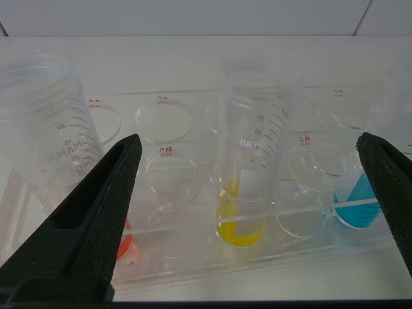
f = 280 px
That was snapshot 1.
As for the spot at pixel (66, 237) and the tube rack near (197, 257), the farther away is the tube rack near (197, 257).
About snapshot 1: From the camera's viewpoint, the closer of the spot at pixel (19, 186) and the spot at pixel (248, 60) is the spot at pixel (19, 186).
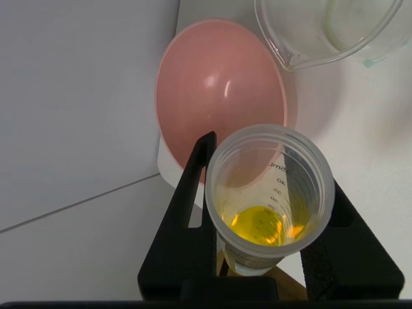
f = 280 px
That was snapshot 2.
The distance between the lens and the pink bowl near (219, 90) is 30.4 centimeters.
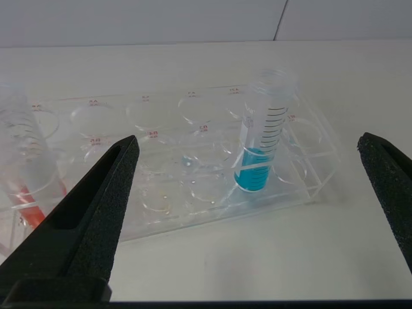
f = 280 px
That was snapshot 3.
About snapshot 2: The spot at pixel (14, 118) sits 26.2 centimeters from the camera.
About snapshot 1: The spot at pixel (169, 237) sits 18.4 centimeters from the camera.
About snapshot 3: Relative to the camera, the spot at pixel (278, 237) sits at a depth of 24.6 centimeters.
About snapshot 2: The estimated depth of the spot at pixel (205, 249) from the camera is 7.2 centimeters.
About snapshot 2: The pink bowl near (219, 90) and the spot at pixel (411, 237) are 23.3 centimeters apart.
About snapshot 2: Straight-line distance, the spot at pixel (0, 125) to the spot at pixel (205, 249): 26.3 centimeters.
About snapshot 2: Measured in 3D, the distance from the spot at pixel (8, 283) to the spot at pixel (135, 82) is 27.1 centimeters.
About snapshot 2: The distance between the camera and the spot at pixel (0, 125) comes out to 25.7 centimeters.
